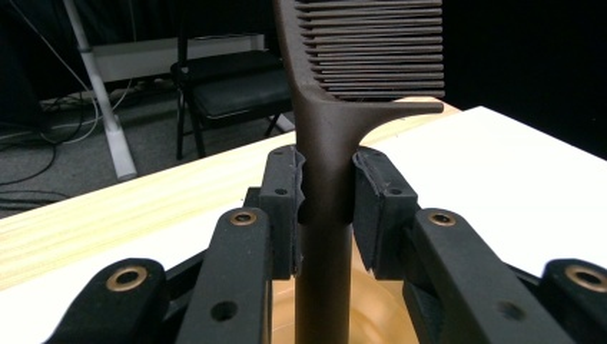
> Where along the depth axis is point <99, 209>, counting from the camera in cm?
roughly 28.2 cm
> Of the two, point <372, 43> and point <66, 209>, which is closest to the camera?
point <372, 43>
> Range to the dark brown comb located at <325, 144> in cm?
roughly 9.9 cm
